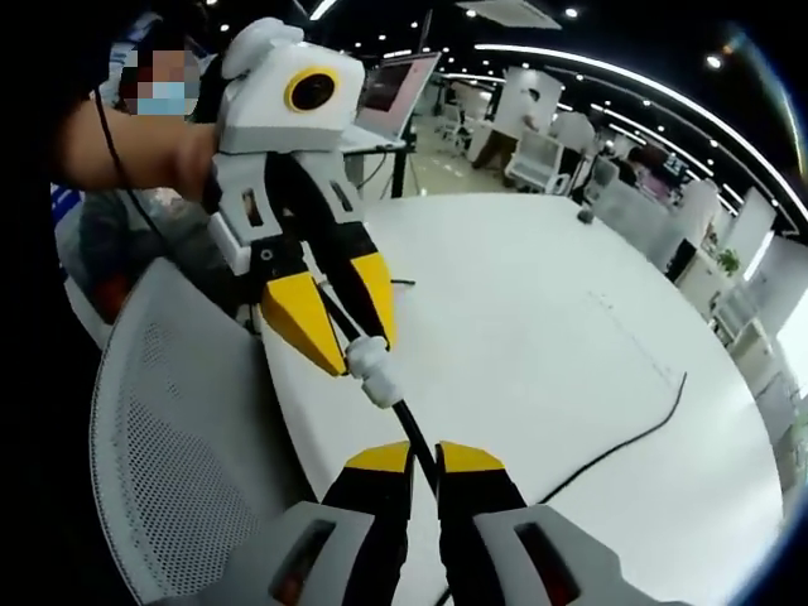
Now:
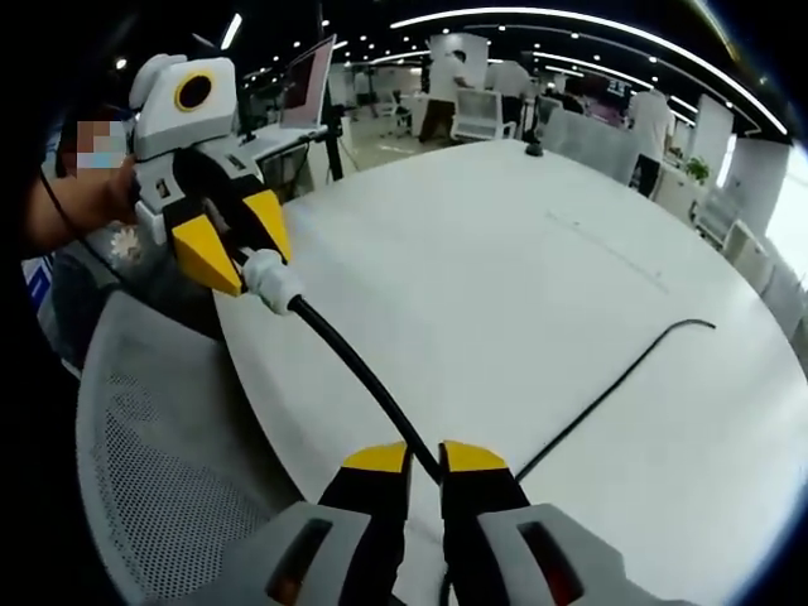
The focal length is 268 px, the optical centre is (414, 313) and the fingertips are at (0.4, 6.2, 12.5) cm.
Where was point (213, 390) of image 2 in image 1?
[243, 381]
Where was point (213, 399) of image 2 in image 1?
[241, 390]
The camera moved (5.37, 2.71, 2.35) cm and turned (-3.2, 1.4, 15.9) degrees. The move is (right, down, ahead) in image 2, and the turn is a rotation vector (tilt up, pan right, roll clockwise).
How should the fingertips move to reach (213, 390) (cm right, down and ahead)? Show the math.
In image 1: (243, 381)
Lens distortion: too large to triangulate
Depth by eye: about 22.9 cm
Right of the camera: about -22.6 cm
Down from the camera: about 8.7 cm
Offset = (right, down, depth) - fingertips = (-22.6, 8.7, 22.9) - (0.4, 6.2, 12.5) = (-23.0, 2.5, 10.4) cm
Between the fingers? no
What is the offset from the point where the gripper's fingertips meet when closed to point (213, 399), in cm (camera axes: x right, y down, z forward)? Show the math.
In image 1: (241, 390)
Lens distortion: too large to triangulate
Depth by eye: about 22.0 cm
Right of the camera: about -21.9 cm
Down from the camera: about 9.4 cm
Offset = (right, down, depth) - fingertips = (-21.9, 9.4, 22.0) - (0.4, 6.2, 12.5) = (-22.3, 3.2, 9.5) cm
Between the fingers? no
